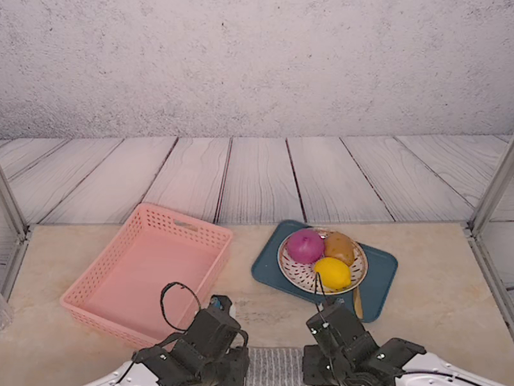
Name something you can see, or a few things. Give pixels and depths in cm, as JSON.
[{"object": "teal rectangular tray", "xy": [267, 268], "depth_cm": 114.3}, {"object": "brown round fruit", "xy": [335, 243], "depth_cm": 112.5}, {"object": "purple onion", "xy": [303, 246], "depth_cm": 110.9}]
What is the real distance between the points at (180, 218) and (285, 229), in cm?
27.1
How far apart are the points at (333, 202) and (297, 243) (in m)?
0.178
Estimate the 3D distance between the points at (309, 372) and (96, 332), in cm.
48.0
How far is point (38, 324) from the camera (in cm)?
105.5
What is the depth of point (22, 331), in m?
1.053
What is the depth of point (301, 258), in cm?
111.7
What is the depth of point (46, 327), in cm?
105.0
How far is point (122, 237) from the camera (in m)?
1.132
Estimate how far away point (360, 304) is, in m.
1.072
